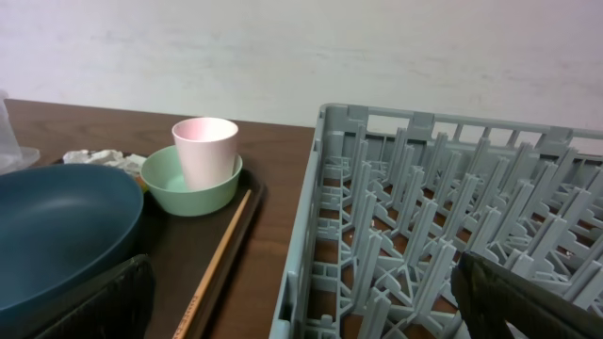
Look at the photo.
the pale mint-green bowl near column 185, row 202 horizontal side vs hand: Left.
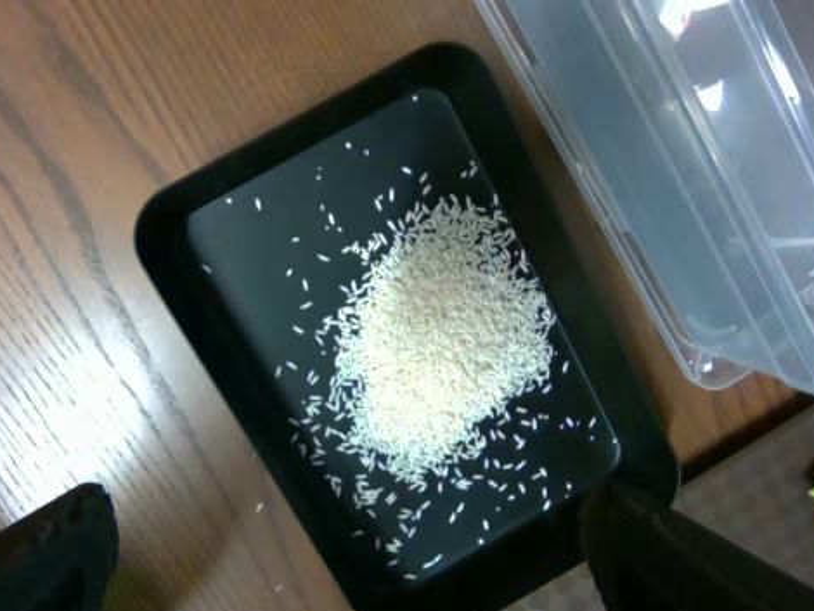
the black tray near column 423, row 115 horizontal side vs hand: Right.
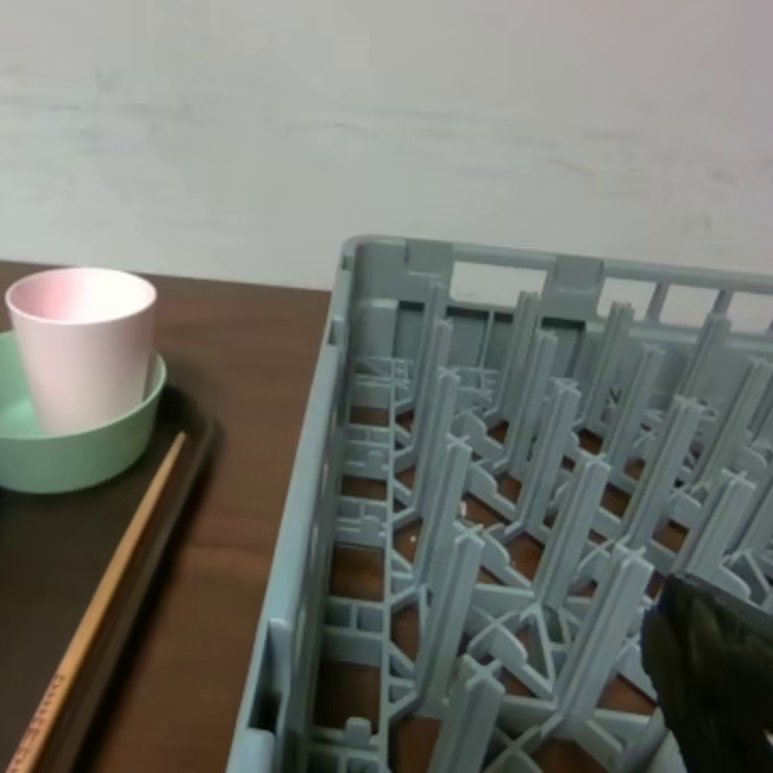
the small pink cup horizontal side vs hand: Left.
